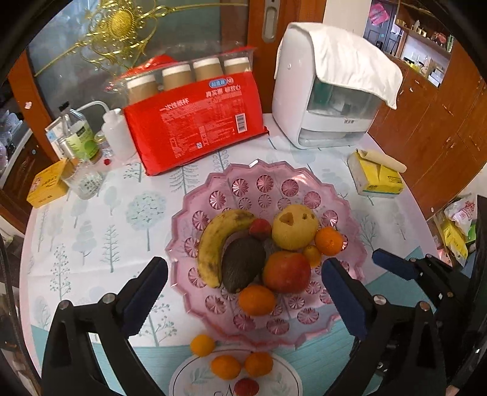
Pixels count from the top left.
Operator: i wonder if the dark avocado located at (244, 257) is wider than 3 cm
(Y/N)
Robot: Y.
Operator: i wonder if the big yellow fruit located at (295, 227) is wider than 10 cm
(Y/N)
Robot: N.
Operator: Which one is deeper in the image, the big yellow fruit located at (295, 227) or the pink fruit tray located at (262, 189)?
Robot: The pink fruit tray is more distant.
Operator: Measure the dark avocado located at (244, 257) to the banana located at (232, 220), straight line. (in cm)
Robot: My estimate is 5.8 cm.
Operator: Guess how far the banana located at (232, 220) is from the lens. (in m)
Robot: Estimated at 0.266 m.
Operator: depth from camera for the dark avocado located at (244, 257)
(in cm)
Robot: 23.4 cm or so.
